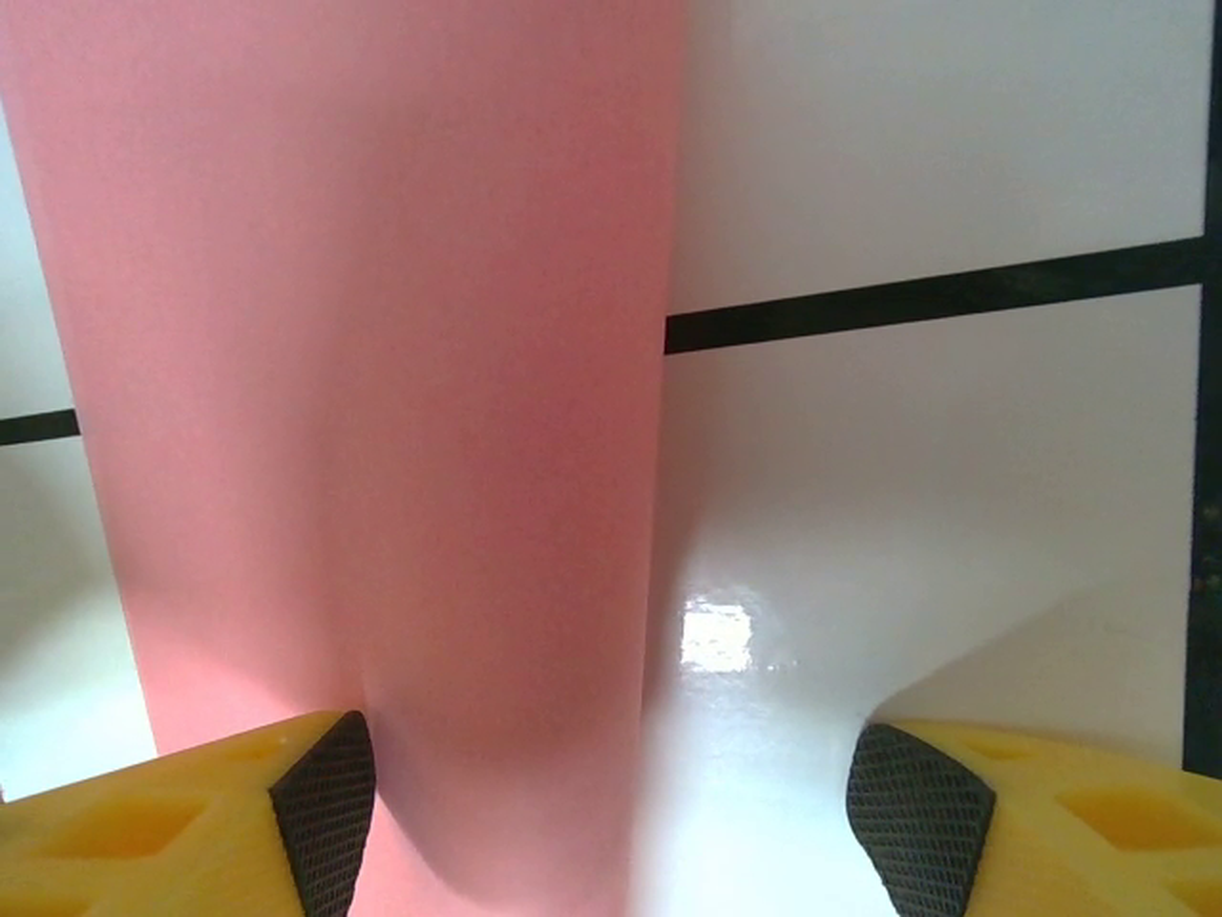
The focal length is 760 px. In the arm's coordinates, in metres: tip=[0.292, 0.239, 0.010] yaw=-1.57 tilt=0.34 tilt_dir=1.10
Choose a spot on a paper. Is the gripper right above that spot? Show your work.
Paper: pixel (382, 383)
Going straight down, the gripper lands at: (631, 735)
Offset right in the image: about -0.028 m
Offset up in the image: about 0.045 m
Image right, in the arm's axes = (cos(yaw), sin(yaw)) = (cos(-1.57), sin(-1.57)) = (0.001, -1.000)
Image up, in the arm's axes = (-sin(yaw), cos(yaw)) = (1.000, 0.001)
Move = offset right * image right + offset up * image up = -0.028 * (0.001, -1.000) + 0.045 * (1.000, 0.001) = (0.045, 0.028) m
Goal = tip + move = (0.292, 0.239) + (0.045, 0.028) = (0.337, 0.267) m
Distance to move = sqrt(0.045^2 + 0.028^2) = 0.053 m
Lined up (within 0.02 m)? 0.053 >= 0.02, so no
